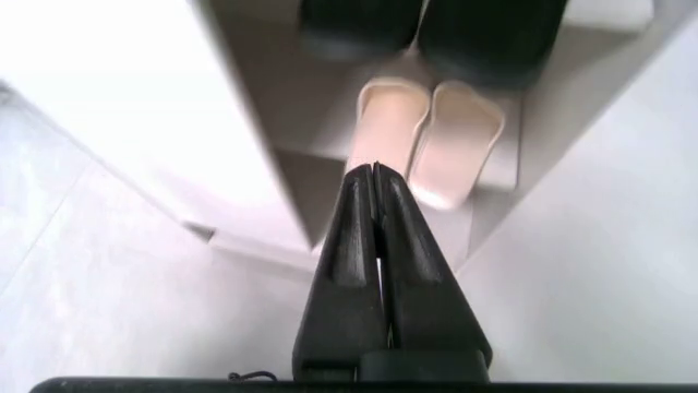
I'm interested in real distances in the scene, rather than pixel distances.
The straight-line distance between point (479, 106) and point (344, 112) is 16.3 centimetres.
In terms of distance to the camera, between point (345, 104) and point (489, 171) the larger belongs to point (345, 104).
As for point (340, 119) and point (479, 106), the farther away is point (340, 119).
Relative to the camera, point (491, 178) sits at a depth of 40.5 centimetres.
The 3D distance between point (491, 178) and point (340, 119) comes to 19.4 centimetres.
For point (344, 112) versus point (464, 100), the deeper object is point (344, 112).
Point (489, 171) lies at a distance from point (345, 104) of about 19.7 centimetres.
